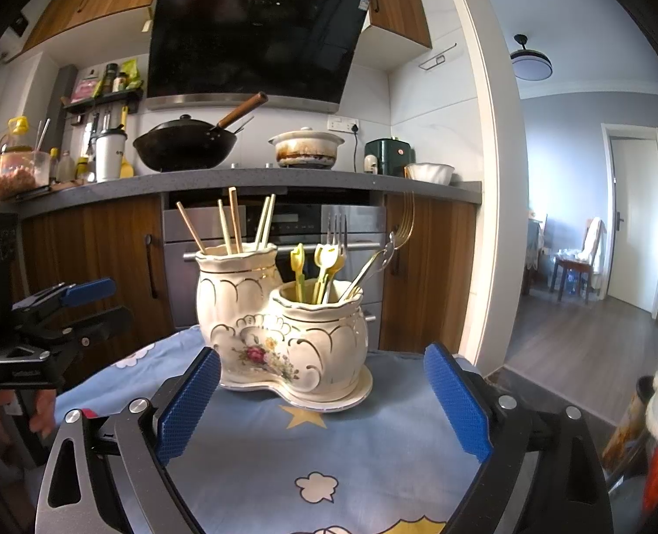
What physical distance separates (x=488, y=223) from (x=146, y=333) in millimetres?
1154

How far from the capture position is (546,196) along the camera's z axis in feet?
7.915

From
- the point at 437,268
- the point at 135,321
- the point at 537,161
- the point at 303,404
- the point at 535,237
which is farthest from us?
the point at 537,161

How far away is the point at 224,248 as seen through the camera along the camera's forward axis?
284 mm

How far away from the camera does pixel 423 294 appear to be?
88.9 centimetres

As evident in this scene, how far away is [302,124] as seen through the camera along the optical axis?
117.3cm

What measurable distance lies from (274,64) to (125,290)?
105.7 centimetres

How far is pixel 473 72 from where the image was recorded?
756 mm

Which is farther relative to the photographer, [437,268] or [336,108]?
[336,108]

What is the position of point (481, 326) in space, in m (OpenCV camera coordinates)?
(0.609, 0.232, 0.930)

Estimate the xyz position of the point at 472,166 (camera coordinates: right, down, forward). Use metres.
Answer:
(0.569, -0.403, 0.908)

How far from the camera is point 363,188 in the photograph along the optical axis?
2.271 ft

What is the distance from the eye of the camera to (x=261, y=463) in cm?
16.9

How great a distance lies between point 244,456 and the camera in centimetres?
17.3

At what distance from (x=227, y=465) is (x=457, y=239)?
0.977m

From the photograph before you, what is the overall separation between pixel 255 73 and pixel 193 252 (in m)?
0.899

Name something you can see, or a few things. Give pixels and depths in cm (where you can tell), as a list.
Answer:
- white double holder (280, 331): 21.8 cm
- spoon (370, 266)

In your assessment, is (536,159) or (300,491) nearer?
(300,491)
